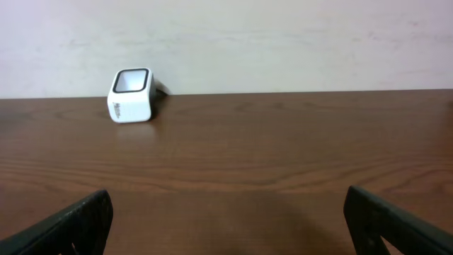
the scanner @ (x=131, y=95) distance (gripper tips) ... 42.1 centimeters.
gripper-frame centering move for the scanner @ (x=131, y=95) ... 18.9 centimeters left, 6.2 centimeters down.
